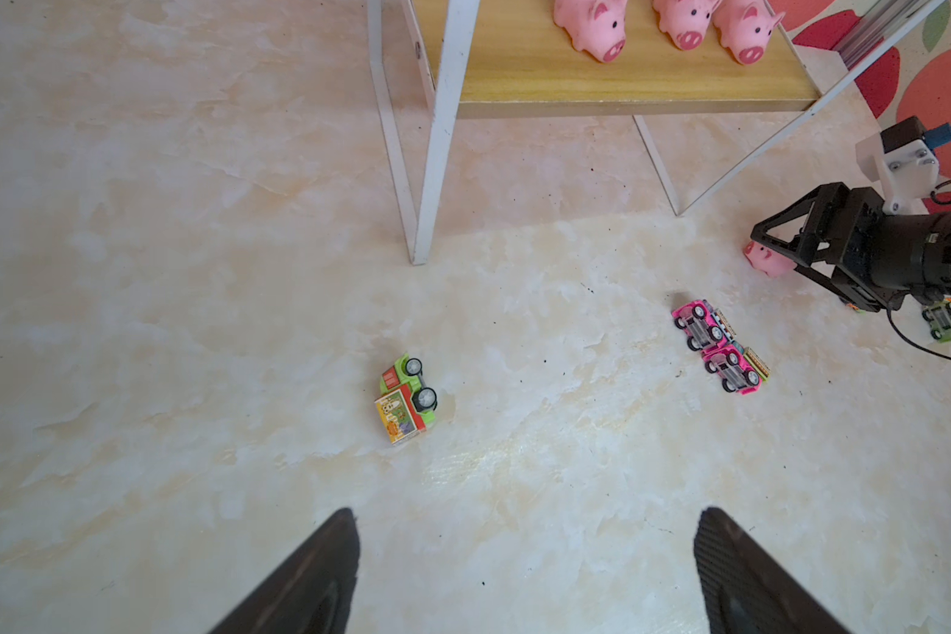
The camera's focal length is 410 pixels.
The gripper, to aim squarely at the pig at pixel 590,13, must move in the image up.
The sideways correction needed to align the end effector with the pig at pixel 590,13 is 32 mm to the right.
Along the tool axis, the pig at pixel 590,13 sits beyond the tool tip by 200 mm.
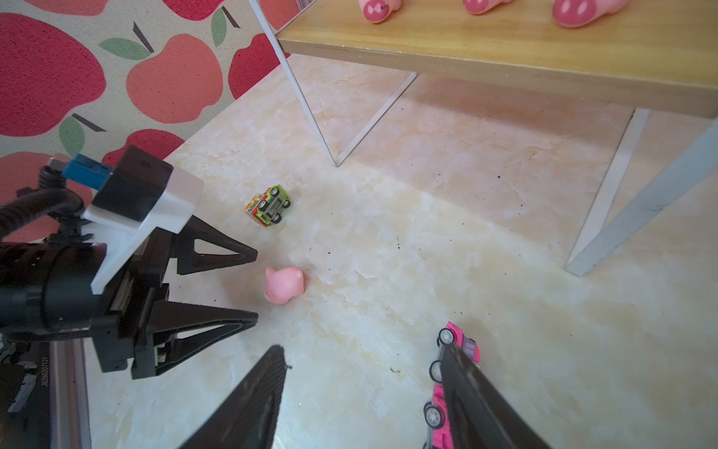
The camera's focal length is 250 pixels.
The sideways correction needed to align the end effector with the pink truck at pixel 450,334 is 69 mm to the right.
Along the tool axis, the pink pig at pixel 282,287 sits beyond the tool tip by 144 mm.
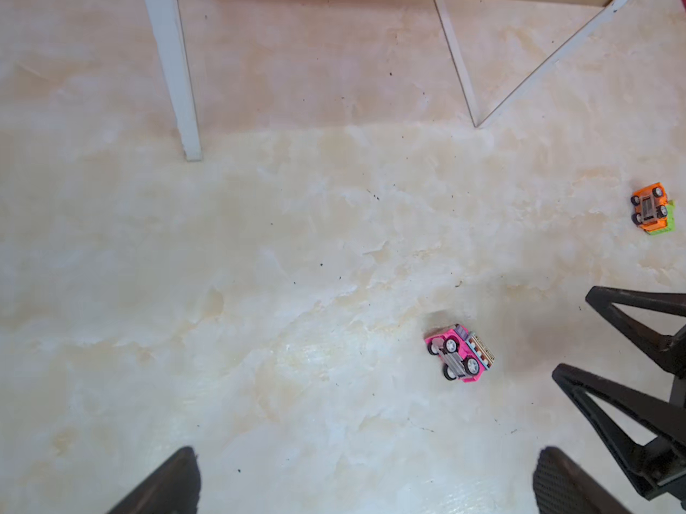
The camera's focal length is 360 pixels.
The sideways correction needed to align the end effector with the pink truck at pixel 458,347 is 72 mm to the right.
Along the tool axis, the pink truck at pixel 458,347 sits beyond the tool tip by 169 mm.
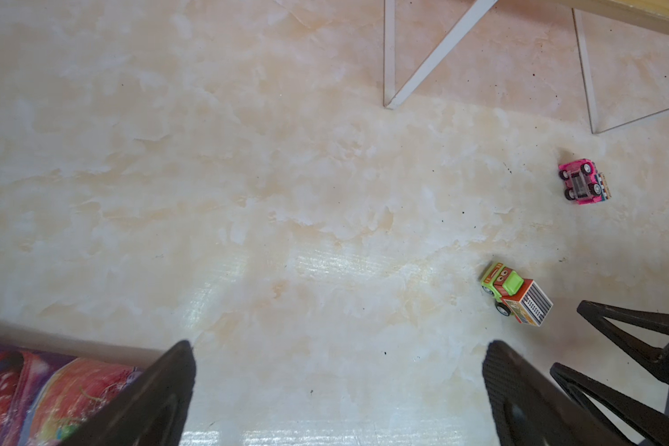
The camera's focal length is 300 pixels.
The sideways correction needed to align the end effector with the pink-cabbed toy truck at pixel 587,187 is 272 mm to the right.
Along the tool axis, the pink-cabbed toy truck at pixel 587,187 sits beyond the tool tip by 231 mm.
